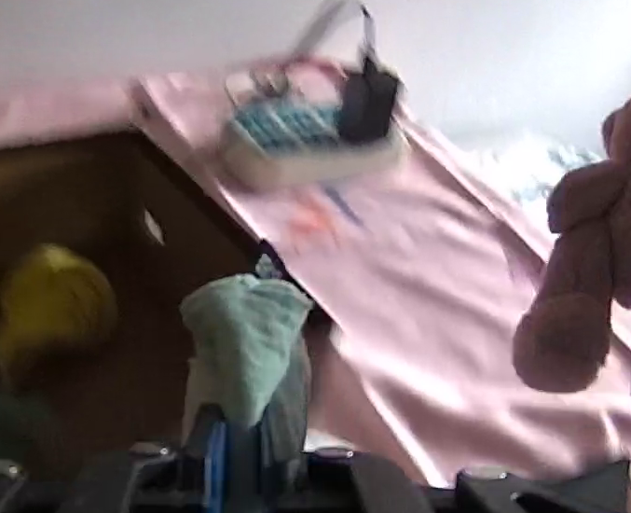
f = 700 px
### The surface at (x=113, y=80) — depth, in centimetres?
67.9 cm or so.

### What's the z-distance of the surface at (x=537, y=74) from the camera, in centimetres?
The depth is 109.4 cm.

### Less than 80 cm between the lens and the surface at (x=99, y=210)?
Yep.

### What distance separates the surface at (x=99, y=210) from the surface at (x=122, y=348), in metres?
Roughly 0.092 m in a straight line.

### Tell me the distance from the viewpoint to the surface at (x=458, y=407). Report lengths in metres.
It's 0.422 m away.

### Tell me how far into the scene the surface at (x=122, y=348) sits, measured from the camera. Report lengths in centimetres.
That's 39.7 cm.

